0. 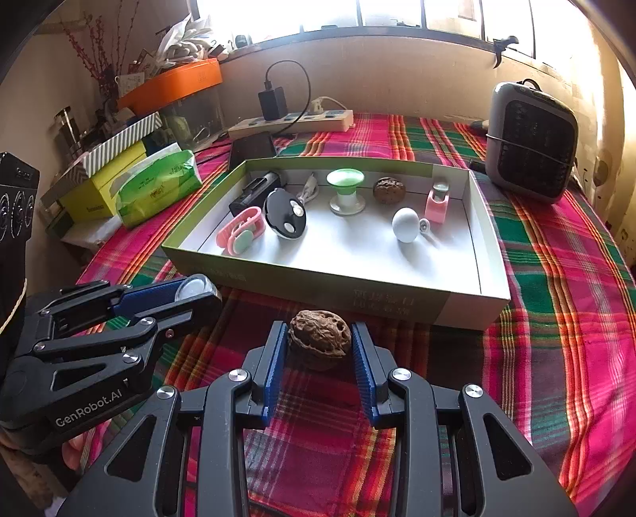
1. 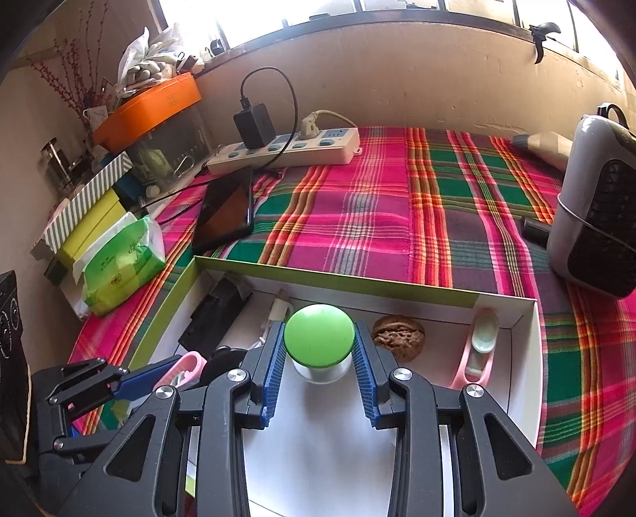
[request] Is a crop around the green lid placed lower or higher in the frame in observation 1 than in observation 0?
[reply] Lower.
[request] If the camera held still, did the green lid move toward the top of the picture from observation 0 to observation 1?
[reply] No.
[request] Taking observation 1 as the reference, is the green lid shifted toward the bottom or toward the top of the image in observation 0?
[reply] Toward the top.
